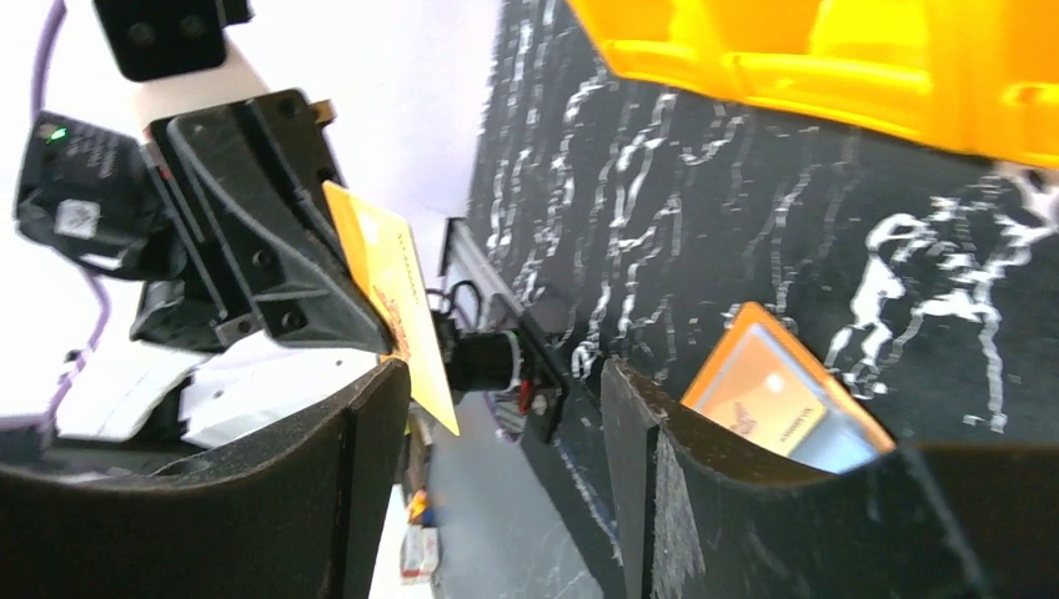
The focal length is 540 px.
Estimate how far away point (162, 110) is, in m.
0.21
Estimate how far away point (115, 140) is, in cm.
25.7
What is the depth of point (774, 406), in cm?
26.9
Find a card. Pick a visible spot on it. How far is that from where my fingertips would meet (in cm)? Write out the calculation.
Where the fingertips would meet: pixel (501, 369), depth ≈ 14.9 cm
Card: pixel (390, 300), depth ≈ 18.0 cm
Ahead = object depth - fingertip depth = 18.0 - 14.9 = 3.1 cm
Right of the fingertips ≈ -3.9 cm
Down from the fingertips ≈ -1.9 cm
Distance = √(ahead² + right² + down²) = √(3.1² + (-3.9)² + (-1.9)²) = 5.3 cm
